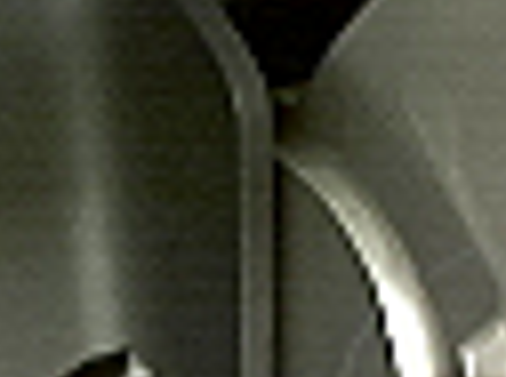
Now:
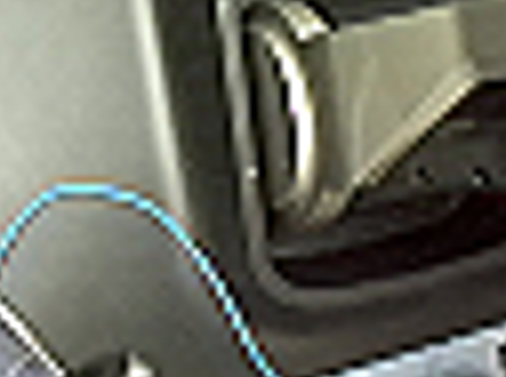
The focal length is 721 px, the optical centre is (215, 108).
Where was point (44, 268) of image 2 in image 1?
out of view
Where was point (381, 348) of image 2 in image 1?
out of view
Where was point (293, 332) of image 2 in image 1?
out of view
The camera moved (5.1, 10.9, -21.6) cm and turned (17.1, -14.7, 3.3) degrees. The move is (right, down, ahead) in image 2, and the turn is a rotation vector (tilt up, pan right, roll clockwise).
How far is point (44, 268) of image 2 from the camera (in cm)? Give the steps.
Same point in image 1: out of view, so can't triangulate
Depth ≈ 37.9 cm
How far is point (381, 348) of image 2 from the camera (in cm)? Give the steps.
Same point in image 1: out of view, so can't triangulate
Depth ≈ 43.4 cm
